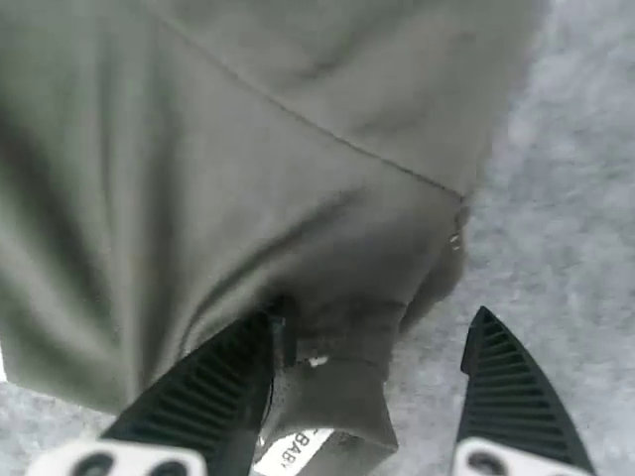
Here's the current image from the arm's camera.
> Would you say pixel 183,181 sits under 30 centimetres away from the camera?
yes
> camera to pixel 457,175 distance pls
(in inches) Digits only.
4.9
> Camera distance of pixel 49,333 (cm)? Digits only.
13.3
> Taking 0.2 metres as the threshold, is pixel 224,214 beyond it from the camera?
no
